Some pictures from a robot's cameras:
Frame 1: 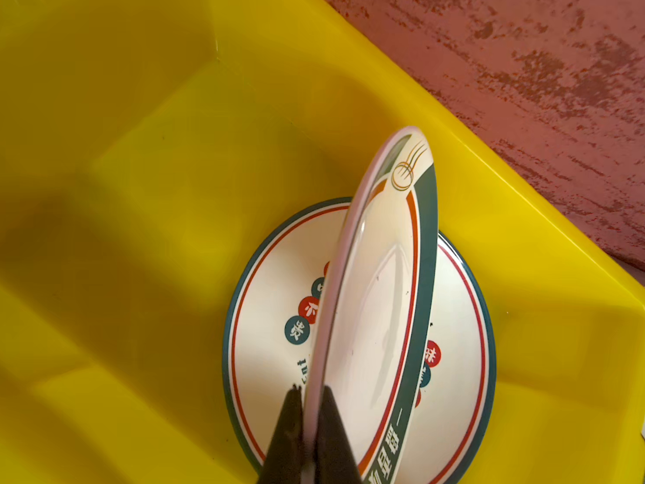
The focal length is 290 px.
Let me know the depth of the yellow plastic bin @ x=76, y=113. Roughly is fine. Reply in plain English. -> Estimated at 169 millimetres.
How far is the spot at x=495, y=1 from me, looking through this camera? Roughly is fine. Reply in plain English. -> Roughly 170 millimetres from the viewpoint.
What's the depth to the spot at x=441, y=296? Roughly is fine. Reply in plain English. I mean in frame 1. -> Maybe 230 millimetres.
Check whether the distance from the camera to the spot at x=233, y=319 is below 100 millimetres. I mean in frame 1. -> No.
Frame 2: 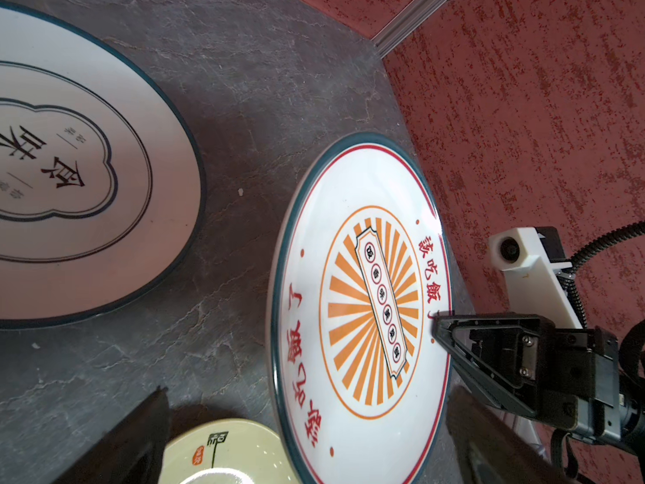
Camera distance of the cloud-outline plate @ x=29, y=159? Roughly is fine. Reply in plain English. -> Its depth is about 162 millimetres.
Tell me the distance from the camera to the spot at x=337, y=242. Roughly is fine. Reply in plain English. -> Somewhere near 147 millimetres.
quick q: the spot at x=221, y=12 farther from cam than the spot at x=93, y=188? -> Yes.
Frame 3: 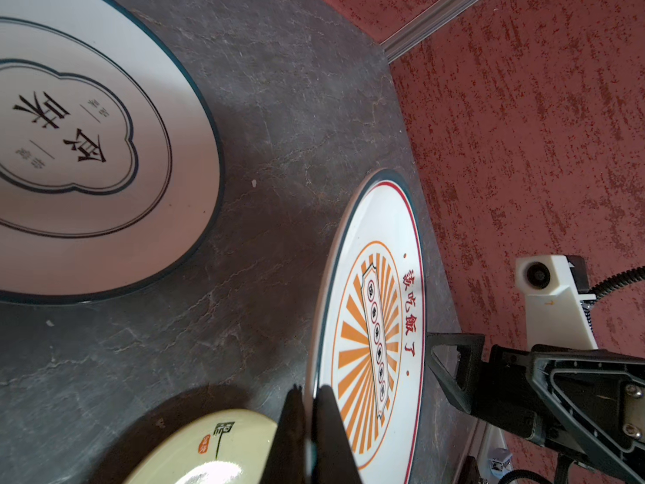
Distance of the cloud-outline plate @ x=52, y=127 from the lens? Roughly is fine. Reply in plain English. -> That's 155 millimetres.
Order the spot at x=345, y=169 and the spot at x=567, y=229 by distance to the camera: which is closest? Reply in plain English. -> The spot at x=345, y=169 is in front.
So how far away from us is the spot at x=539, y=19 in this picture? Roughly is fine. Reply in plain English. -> It's roughly 541 millimetres from the lens.
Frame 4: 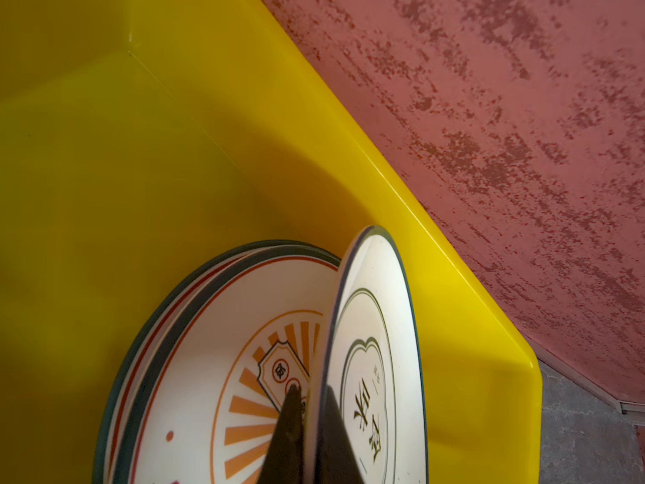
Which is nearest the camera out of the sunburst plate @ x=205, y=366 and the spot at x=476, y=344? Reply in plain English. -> The sunburst plate @ x=205, y=366 is closest.
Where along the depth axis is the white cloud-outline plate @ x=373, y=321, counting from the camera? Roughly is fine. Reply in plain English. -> The white cloud-outline plate @ x=373, y=321 sits about 154 millimetres away.
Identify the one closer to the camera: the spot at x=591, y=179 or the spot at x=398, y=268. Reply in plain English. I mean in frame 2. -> It's the spot at x=398, y=268.
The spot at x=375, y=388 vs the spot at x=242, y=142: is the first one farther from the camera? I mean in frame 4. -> No.
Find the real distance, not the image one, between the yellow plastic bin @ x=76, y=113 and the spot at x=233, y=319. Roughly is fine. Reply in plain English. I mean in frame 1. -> It comes to 151 millimetres.
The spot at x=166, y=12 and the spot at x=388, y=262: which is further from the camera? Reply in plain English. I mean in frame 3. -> My answer is the spot at x=166, y=12.
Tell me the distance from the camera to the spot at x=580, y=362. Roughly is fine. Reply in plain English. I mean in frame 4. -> Its depth is about 511 millimetres.
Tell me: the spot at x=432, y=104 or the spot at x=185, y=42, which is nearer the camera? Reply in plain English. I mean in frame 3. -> The spot at x=185, y=42 is closer to the camera.
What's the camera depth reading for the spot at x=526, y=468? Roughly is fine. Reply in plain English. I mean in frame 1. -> Its depth is about 184 millimetres.
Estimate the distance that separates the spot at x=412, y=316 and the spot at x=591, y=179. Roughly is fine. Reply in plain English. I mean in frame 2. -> Roughly 523 millimetres in a straight line.
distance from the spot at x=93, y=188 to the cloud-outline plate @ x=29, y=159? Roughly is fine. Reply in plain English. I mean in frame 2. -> ~33 millimetres
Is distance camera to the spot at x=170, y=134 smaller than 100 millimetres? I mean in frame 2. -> No.
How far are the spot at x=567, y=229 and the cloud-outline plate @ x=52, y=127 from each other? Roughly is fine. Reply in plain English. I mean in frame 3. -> Just about 724 millimetres.
